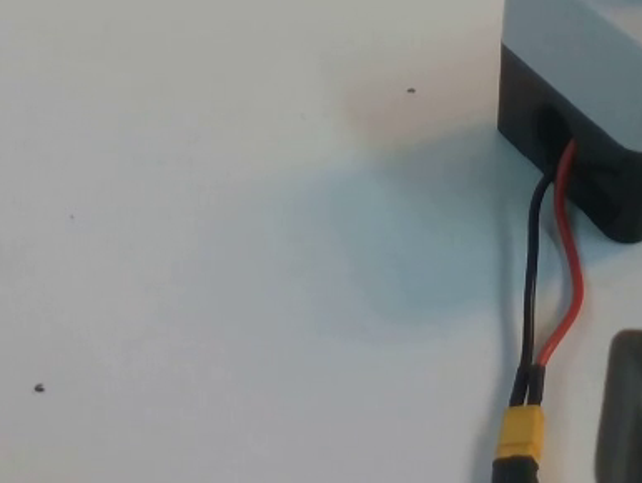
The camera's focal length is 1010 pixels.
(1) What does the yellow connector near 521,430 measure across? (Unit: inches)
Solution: That'd be about 0.4 in.
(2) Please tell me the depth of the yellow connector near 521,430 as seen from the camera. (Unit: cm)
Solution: 24.7 cm.
